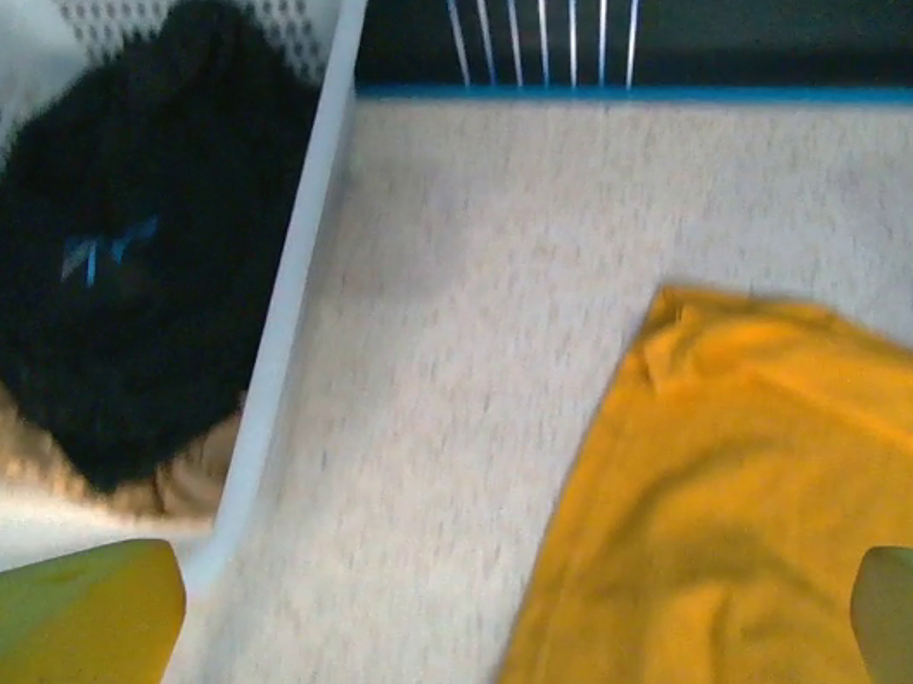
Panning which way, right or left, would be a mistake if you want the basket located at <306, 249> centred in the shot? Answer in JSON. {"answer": "right"}
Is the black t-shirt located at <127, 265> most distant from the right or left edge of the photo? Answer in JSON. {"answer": "right"}
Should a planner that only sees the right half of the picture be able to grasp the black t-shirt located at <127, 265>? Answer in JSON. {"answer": "no"}
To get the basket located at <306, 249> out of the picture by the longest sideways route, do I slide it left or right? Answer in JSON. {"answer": "right"}
